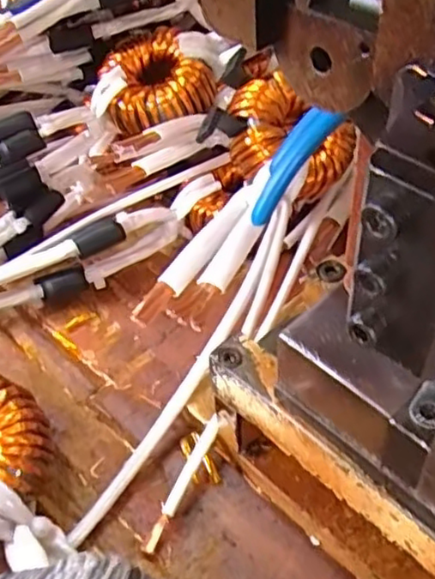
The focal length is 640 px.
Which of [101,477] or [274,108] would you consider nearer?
[101,477]

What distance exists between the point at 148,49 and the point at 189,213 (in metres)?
0.122

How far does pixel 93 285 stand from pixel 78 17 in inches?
7.70

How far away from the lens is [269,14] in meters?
0.204

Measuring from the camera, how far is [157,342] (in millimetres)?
398

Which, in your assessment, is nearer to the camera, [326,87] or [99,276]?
[326,87]

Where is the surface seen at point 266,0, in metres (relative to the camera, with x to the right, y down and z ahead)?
(0.016, -0.093, 0.200)

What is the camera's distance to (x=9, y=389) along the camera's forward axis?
12.46 inches

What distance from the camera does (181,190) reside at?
16.97 inches

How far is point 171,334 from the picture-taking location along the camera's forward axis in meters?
0.400

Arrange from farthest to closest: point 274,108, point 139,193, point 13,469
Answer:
point 139,193
point 274,108
point 13,469

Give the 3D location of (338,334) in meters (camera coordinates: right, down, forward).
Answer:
(0.044, 0.016, 0.236)

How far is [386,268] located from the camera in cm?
16.1

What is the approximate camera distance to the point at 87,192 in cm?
47.2

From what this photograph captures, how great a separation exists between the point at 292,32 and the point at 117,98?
9.42 inches

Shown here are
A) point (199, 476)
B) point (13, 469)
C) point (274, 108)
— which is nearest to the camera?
point (13, 469)

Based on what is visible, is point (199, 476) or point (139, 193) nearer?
point (199, 476)

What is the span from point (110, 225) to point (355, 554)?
232mm

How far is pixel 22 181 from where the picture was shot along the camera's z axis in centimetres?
42.4

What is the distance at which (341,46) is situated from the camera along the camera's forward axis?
0.644 ft

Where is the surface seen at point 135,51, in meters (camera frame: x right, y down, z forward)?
(-0.057, -0.168, 0.441)

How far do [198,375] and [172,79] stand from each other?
0.649ft

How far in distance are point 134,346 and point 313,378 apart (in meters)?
0.176
